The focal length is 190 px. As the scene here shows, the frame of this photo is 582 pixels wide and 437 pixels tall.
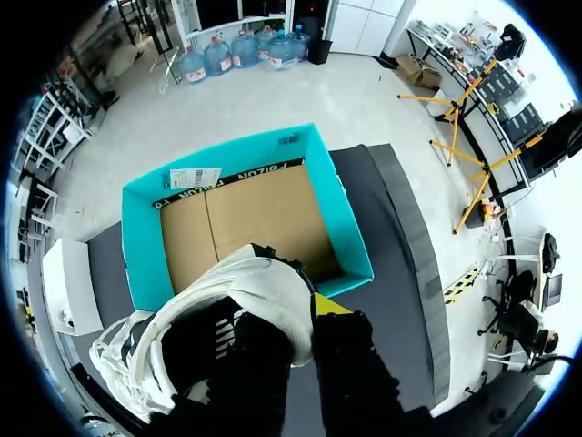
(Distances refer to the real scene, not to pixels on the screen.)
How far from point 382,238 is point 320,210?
170 mm

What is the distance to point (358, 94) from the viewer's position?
1581 mm

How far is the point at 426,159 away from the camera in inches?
58.38

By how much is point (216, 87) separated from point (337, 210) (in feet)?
6.55

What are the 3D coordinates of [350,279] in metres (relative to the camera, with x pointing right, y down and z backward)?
(0.081, 0.096, -0.319)

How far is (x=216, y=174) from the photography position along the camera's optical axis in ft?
1.19

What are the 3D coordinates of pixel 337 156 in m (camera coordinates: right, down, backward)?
(0.090, -0.182, -0.483)

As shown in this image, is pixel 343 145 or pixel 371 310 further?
pixel 343 145

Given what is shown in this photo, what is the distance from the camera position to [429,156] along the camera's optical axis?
150.1cm

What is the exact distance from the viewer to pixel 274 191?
432 mm

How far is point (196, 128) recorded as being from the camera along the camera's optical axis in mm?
1308

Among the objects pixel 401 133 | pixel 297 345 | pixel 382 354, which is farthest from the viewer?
pixel 401 133

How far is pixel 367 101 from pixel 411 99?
731 millimetres

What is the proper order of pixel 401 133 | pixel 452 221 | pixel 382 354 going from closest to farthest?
pixel 382 354 → pixel 452 221 → pixel 401 133

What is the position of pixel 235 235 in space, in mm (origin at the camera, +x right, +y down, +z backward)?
(-151, 25, -403)

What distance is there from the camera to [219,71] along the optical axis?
4.674ft

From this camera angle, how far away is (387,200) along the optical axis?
467mm

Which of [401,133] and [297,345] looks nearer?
[297,345]

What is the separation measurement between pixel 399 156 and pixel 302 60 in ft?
5.10

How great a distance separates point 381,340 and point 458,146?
2444mm

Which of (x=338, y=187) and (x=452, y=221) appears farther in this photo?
(x=452, y=221)

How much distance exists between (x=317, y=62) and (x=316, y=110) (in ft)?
2.93

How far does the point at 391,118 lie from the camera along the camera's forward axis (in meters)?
1.55
